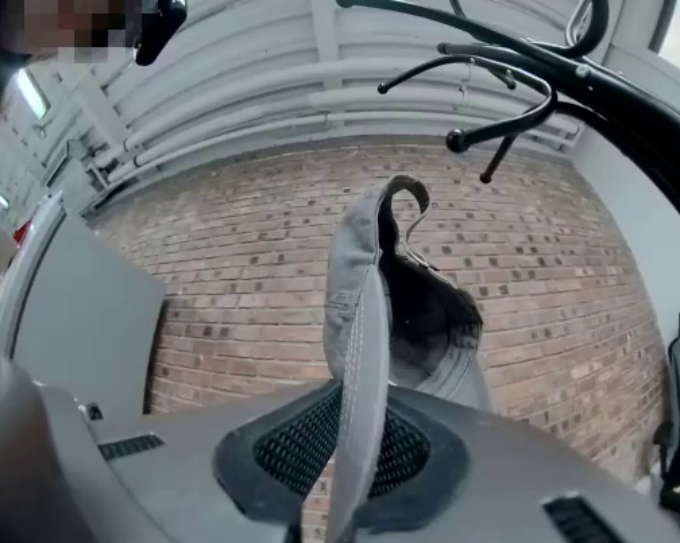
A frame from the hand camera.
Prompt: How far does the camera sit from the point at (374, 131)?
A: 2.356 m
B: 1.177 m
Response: B: 1.177 m

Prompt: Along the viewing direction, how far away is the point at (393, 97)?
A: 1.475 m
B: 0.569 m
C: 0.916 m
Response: C: 0.916 m

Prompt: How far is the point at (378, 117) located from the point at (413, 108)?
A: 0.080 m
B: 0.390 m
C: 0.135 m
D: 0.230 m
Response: D: 0.230 m

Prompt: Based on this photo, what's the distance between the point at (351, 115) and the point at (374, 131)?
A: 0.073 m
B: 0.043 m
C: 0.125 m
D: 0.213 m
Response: D: 0.213 m

